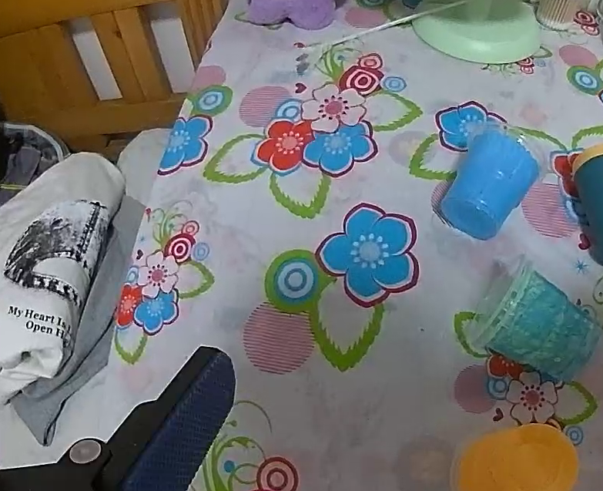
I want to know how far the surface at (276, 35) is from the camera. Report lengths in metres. Looks like 0.572 m.
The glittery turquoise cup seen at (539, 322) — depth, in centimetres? Looks like 28.0 cm.
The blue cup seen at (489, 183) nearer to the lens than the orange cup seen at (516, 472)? no
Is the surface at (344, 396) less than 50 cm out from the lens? yes
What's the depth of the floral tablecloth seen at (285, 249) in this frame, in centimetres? Somewhere near 40.6 cm.
